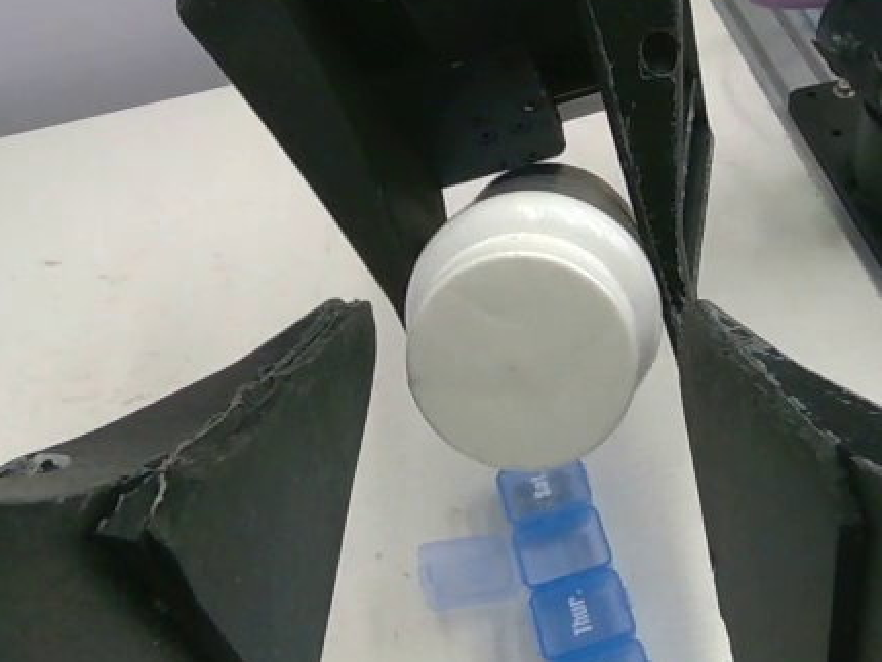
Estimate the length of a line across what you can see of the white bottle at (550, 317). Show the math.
Actual size ≈ 4.6 cm
Endpoints: (407, 317), (659, 317)
Size in pixels = 659 - 407 = 252 px
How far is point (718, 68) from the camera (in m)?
0.57
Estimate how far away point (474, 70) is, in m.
0.19
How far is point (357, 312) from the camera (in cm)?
14.0
